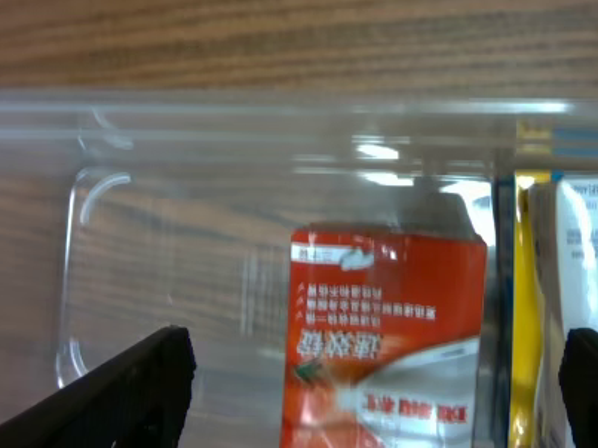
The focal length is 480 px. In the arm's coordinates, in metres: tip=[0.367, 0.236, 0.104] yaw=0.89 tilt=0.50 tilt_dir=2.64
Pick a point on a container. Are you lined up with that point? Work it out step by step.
Container: at (104, 208)
Spot straight below the gripper: (391, 288)
Error right in the picture: about -0.139 m
Error up in the picture: about 0.028 m
Picture right, in the arm's axes = (cos(yaw), sin(yaw)) = (cos(0.89), sin(0.89)) = (0.629, 0.777)
Picture up, in the arm's axes = (-sin(yaw), cos(yaw)) = (-0.777, 0.629)
Move = error right * picture right + error up * picture up = -0.139 * (0.629, 0.777) + 0.028 * (-0.777, 0.629) = (-0.109, -0.090) m
Target = tip + move = (0.367, 0.236) + (-0.109, -0.090) = (0.258, 0.146) m
Distance to move = sqrt((-0.109)^2 + (-0.090)^2) = 0.141 m
Lined up (within 0.02 m)? 0.141 >= 0.02, so no
